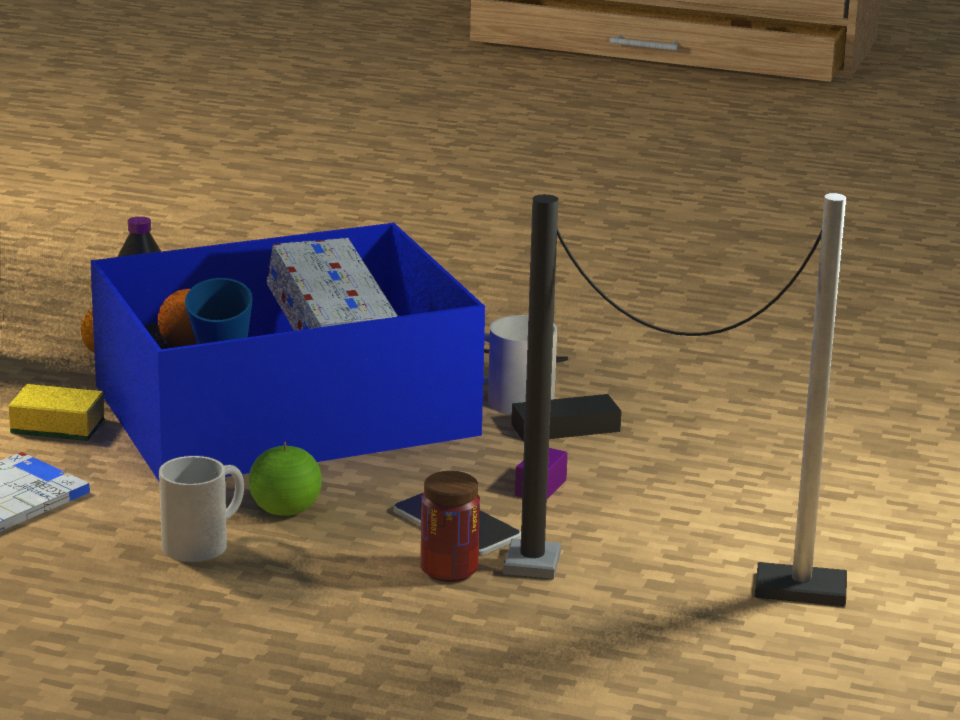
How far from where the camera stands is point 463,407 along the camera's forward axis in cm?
287.9

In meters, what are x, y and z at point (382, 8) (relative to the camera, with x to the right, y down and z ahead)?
(-0.190, -0.684, 4.661)

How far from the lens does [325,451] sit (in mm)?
2827

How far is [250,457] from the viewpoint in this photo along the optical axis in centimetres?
279.0

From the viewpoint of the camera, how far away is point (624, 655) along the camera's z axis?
243.7 centimetres

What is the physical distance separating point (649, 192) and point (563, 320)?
54.4 cm

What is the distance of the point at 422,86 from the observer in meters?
4.201

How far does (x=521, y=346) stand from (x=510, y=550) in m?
0.386

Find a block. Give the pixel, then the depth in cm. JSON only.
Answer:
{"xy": [575, 416], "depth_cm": 289.8}

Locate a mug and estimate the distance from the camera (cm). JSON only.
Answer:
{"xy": [196, 507], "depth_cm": 257.1}

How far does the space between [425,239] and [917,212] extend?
0.768 metres

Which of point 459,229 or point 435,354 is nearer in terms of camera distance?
point 435,354

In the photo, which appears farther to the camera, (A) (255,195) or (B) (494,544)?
(A) (255,195)

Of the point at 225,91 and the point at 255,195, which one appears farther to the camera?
the point at 225,91

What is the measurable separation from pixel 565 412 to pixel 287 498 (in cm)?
41.0

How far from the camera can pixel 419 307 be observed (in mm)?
3029

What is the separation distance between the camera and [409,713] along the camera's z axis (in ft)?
7.636

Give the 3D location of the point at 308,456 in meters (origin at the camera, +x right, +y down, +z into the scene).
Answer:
(-0.192, 0.108, 2.686)

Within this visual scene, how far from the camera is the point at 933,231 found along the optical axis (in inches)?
141.45
